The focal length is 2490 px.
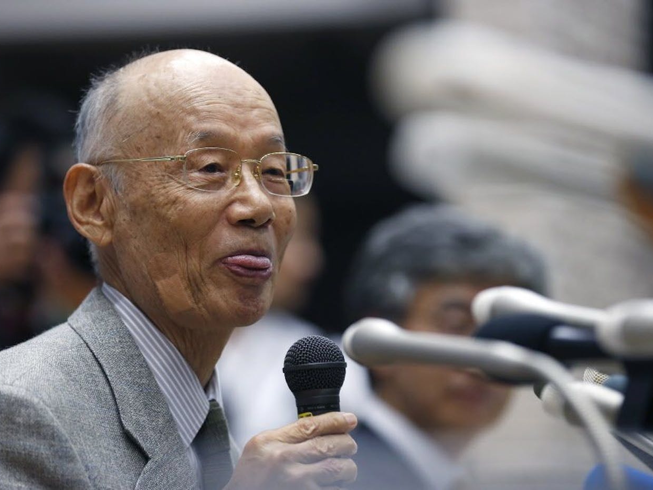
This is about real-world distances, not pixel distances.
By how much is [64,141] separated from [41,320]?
0.83 meters

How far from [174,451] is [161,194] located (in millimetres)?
663

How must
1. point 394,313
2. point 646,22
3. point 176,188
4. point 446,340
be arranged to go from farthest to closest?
point 646,22 → point 394,313 → point 176,188 → point 446,340

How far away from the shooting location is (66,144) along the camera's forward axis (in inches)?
405

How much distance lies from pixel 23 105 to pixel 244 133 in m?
5.10

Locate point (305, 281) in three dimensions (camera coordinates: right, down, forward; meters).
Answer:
(-0.12, 0.20, 13.52)

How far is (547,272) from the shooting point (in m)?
10.0

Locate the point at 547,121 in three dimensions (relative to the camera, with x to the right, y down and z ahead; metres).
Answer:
(1.20, -0.67, 13.51)

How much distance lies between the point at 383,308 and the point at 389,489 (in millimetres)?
5172

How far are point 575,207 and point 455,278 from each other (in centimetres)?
637

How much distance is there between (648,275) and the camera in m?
16.3

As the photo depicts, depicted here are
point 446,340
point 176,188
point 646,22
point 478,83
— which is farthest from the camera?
point 646,22

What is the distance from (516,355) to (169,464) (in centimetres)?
131

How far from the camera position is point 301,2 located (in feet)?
62.4

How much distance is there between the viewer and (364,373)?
11140mm

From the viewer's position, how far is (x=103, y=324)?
5.76 metres

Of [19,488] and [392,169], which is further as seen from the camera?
[392,169]

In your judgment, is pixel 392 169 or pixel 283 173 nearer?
pixel 283 173

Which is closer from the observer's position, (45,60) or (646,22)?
(646,22)

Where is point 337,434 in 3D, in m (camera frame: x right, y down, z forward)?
(0.02, 0.37, 4.91)

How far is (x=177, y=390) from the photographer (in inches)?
231

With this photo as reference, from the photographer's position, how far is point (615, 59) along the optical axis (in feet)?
54.7

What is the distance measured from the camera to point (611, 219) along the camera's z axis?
634 inches
